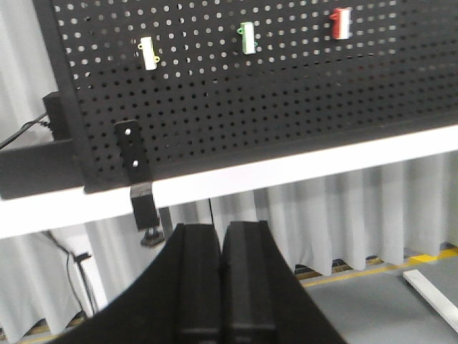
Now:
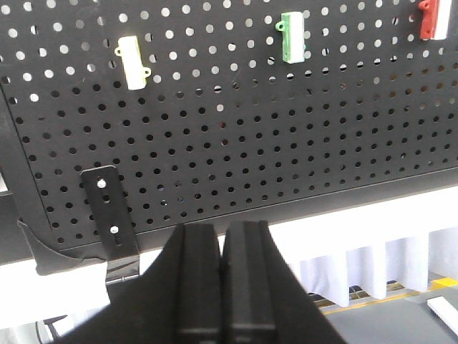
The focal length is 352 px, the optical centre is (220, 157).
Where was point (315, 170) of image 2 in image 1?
[268, 127]
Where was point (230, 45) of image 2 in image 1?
[209, 42]
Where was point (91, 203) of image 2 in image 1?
[120, 145]
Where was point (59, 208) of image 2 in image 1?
[100, 148]
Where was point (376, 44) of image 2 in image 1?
[304, 42]
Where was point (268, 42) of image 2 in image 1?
[233, 41]
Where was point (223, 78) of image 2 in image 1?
[205, 63]
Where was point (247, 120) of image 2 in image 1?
[221, 91]
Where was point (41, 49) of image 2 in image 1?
[93, 44]
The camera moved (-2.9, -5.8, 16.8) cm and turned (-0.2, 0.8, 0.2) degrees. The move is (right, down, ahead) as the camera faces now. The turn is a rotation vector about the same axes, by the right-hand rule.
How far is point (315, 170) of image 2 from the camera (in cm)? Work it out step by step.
In image 1: (268, 127)
Lens distortion: small
Corrected for the turn = (268, 127) rotated by (0.2, -0.8, -0.2) degrees = (263, 126)
Shift in x = 263 - 315 = -52 px
Pixels from centre = 263 - 220 = 43 px
Depth = (focal length * move right - pixels from centre * move ahead) / shift = (352 * (-2.9) - 43 * 16.8) / (-52) = (-1020.8 - 722.4) / (-52) = -1743.2 / (-52) = 33.5 cm
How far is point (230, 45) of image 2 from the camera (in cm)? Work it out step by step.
In image 1: (209, 42)
Lens distortion: small
Corrected for the turn = (209, 42) rotated by (0.2, -0.8, -0.2) degrees = (204, 41)
Shift in x = 204 - 230 = -26 px
Pixels from centre = 204 - 220 = -16 px
Depth = (focal length * move right - pixels from centre * move ahead) / shift = (352 * (-2.9) - (-16) * 16.8) / (-26) = (-1020.8 - (-268.8)) / (-26) = -752 / (-26) = 28.9 cm
